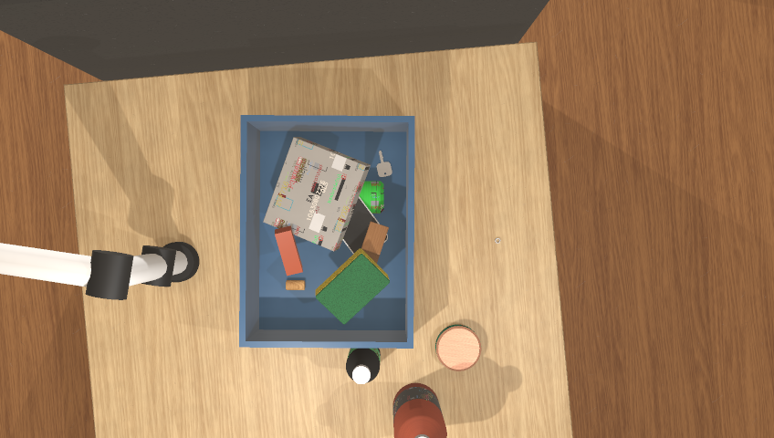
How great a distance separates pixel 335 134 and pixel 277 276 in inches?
11.51

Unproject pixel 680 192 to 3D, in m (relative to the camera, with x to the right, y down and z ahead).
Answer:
(0.801, -0.074, 2.485)

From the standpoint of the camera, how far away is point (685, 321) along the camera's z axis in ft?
8.151

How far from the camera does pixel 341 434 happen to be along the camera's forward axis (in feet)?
5.693

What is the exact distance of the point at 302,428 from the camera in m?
1.735

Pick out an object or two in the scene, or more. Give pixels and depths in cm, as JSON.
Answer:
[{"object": "can", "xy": [458, 348], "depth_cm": 170.1}]

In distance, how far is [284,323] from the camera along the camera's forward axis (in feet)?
5.685

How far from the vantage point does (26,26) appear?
1477 mm

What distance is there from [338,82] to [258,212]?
289 millimetres

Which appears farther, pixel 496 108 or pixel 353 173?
pixel 496 108

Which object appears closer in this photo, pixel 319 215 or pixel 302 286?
pixel 319 215

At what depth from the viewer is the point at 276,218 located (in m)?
1.613

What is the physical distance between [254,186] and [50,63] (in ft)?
3.709

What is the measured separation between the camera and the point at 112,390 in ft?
5.694

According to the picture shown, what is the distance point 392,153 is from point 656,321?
3.676 feet

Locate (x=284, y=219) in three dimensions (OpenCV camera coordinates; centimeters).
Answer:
(-18.2, 0.1, 161.0)

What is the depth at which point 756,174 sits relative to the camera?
248.6 cm

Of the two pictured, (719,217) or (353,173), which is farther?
(719,217)
